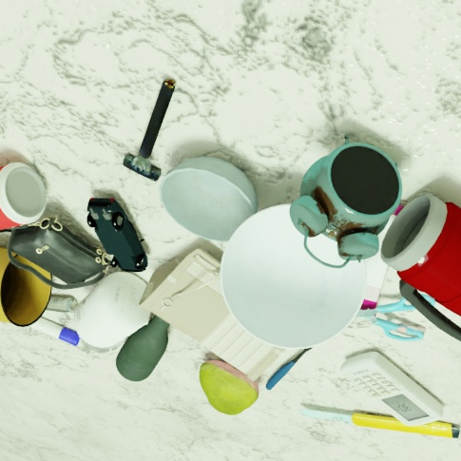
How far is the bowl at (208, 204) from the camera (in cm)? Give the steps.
Opposite edges: (177, 163), (239, 226)
Real size across the line of sight: about 9.0 cm
Size in the image = sqrt((239 - 177)^2 + (226 - 163)^2) = 88 px
Focal length: about 870 px
Distance = focal length * real size / size in the image = 870 * 9.0 / 88 = 89.0 cm
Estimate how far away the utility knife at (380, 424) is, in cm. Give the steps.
Opposite edges: (303, 411), (459, 431)
Real size across the line of sight: about 21.2 cm
Size in the image = sqrt((459 - 303)^2 + (431 - 411)^2) = 157 px
Distance = focal length * real size / size in the image = 870 * 21.2 / 157 = 117.5 cm
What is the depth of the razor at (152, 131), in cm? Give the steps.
Opposite edges: (167, 78), (150, 180)
Real size across the line of sight: about 10.2 cm
Size in the image = sqrt((167 - 150)^2 + (180 - 78)^2) = 103 px
Distance = focal length * real size / size in the image = 870 * 10.2 / 103 = 86.2 cm
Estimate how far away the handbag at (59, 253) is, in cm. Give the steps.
Opposite edges: (16, 228), (94, 284)
Real size across the line of sight: about 11.7 cm
Size in the image = sqrt((94 - 16)^2 + (284 - 228)^2) = 96 px
Distance = focal length * real size / size in the image = 870 * 11.7 / 96 = 106.0 cm
